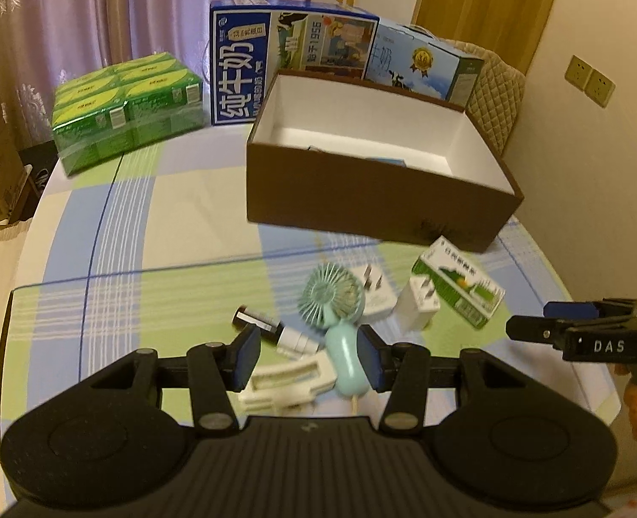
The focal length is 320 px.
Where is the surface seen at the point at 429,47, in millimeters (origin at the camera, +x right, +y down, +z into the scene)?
(205, -383, 457)

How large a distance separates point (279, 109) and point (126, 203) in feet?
0.980

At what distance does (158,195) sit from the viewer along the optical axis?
0.398 m

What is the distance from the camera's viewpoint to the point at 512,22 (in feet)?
1.934

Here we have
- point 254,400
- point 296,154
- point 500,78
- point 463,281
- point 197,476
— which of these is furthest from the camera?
point 500,78

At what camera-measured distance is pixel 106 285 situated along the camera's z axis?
30.3 cm

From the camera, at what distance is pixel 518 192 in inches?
13.51

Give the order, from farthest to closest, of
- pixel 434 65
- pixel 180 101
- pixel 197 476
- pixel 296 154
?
pixel 434 65 > pixel 180 101 > pixel 296 154 > pixel 197 476

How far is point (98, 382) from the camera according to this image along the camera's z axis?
0.067 meters

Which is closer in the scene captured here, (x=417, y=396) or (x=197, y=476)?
(x=197, y=476)

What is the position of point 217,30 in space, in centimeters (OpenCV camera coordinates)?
(-15.0, -34.7, 37.2)

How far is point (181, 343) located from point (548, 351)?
1.489 feet

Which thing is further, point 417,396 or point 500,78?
point 500,78

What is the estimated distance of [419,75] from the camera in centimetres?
50.9

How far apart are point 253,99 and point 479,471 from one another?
573 mm

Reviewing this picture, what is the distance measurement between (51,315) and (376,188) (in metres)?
0.403

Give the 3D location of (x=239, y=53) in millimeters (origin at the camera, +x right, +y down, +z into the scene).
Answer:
(-124, -327, 417)

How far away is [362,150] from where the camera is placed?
531 millimetres

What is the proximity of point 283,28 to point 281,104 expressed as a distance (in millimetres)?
138

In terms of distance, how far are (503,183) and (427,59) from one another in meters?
0.286

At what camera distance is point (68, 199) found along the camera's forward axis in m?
0.363

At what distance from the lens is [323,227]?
395 millimetres
